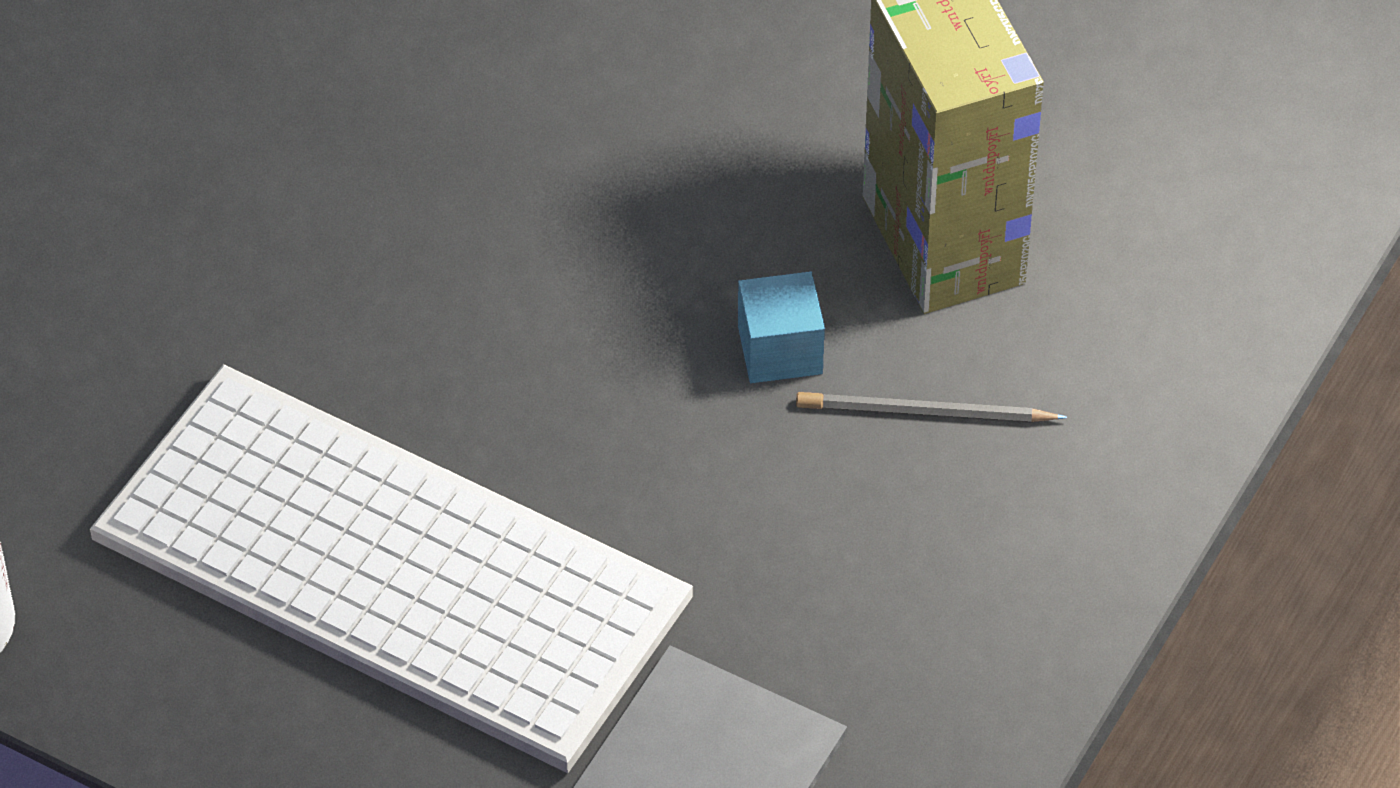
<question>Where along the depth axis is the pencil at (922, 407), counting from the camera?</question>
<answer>2.56 m.</answer>
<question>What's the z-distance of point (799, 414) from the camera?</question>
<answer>2.56 m.</answer>
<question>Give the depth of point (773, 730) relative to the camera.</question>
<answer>2.43 m.</answer>
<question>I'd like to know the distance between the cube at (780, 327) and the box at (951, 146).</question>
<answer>0.14 m.</answer>
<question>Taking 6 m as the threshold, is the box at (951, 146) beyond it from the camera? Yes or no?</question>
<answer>No.</answer>
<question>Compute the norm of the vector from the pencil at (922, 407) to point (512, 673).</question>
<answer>0.29 m.</answer>
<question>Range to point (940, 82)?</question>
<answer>2.48 m.</answer>
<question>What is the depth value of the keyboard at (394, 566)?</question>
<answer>2.48 m.</answer>
